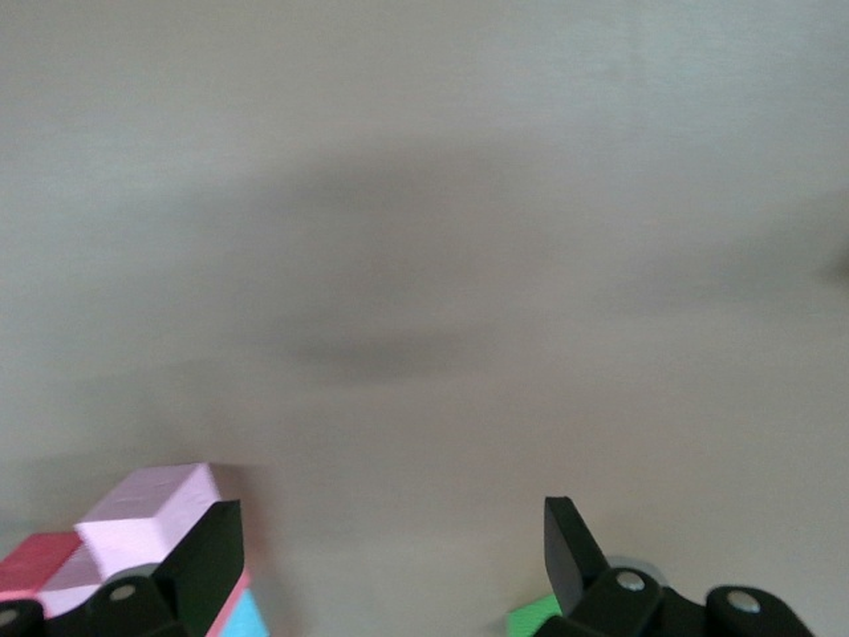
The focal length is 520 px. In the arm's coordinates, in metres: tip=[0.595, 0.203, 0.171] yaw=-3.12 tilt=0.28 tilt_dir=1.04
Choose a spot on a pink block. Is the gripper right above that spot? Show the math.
Pink block: pixel (137, 524)
Going straight down, the gripper lands at: (447, 321)
Offset right in the picture ≈ -0.200 m
Offset up in the picture ≈ -0.129 m
Picture right, in the arm's axes = (cos(yaw), sin(yaw)) = (cos(-3.12), sin(-3.12)) = (-1.000, -0.022)
Picture up, in the arm's axes = (-sin(yaw), cos(yaw)) = (0.022, -1.000)
Move = offset right × picture right + offset up × picture up = -0.200 × (-1.000, -0.022) + (-0.129) × (0.022, -1.000) = (0.197, 0.133) m
Goal = tip + move = (0.595, 0.203) + (0.197, 0.133) = (0.792, 0.336) m
Distance to move = √(0.197² + 0.133²) = 0.238 m
Lined up (within 0.02 m)? 0.238 ≥ 0.02, so no
